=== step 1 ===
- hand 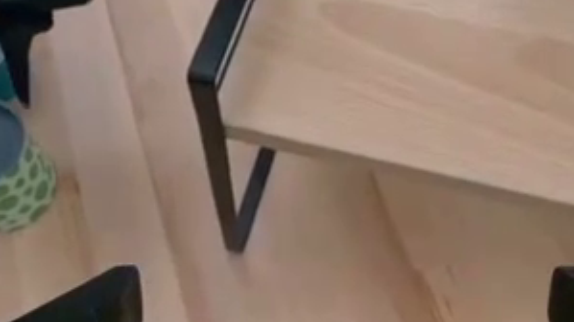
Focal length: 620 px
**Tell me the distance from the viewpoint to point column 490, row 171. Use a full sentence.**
Looking through the camera, point column 490, row 171 is about 252 millimetres away.

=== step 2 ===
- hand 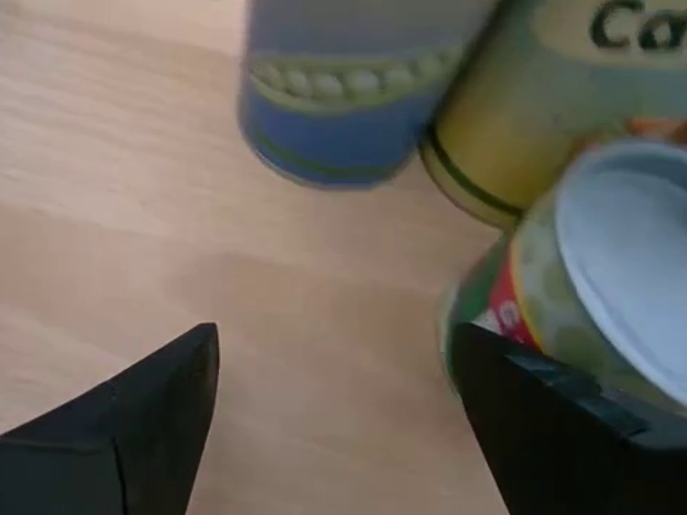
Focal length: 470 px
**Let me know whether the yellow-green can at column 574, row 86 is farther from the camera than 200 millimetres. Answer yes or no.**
No.

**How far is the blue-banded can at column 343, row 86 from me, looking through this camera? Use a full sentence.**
The z-distance from the camera to the blue-banded can at column 343, row 86 is 123 millimetres.

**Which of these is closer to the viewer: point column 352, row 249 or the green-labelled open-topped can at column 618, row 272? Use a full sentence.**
Depth-wise, of point column 352, row 249 and the green-labelled open-topped can at column 618, row 272, the nearer is the green-labelled open-topped can at column 618, row 272.

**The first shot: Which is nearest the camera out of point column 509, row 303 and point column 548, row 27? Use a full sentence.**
Of point column 509, row 303 and point column 548, row 27, the shallower in depth is point column 548, row 27.

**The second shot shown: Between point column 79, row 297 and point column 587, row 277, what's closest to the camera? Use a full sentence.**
In the depth comparison of point column 79, row 297 and point column 587, row 277, the closer one is point column 587, row 277.

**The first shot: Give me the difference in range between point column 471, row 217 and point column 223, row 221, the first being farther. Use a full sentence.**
Measured from the camera, point column 471, row 217 sits behind point column 223, row 221 by 62 millimetres.

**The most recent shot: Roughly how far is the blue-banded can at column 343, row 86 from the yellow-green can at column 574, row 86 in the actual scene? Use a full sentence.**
The 3D distance between the blue-banded can at column 343, row 86 and the yellow-green can at column 574, row 86 comes to 58 millimetres.

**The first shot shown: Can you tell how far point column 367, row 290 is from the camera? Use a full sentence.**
Point column 367, row 290 lies at roughly 372 millimetres from the camera.

